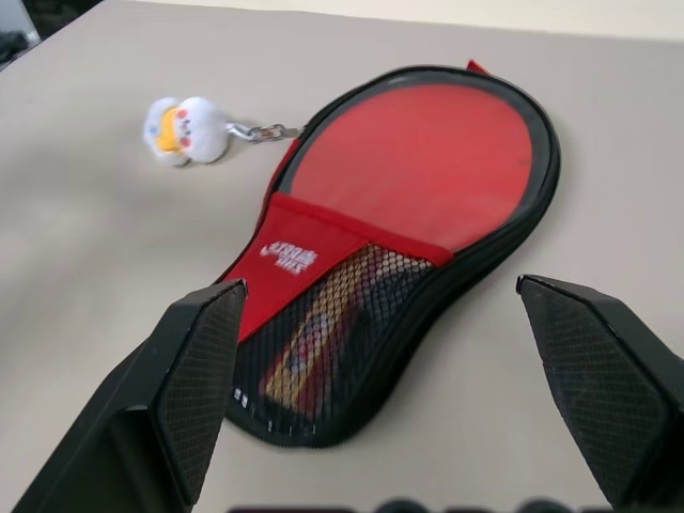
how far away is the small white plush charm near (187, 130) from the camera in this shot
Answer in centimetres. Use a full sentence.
The range from the camera to the small white plush charm near (187, 130) is 31.6 cm.
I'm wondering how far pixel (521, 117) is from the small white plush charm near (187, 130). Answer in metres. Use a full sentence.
From the small white plush charm near (187, 130) to pixel (521, 117) it is 0.242 m.
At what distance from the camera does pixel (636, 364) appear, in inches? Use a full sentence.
Relative to the camera, pixel (636, 364) sits at a depth of 2.5 in.
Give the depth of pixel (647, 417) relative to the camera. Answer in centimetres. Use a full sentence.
In this image, the depth of pixel (647, 417) is roughly 6.2 cm.
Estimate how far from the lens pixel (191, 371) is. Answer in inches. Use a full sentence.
Pixel (191, 371) sits 2.7 in from the camera.
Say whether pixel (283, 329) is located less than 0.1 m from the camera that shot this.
nope
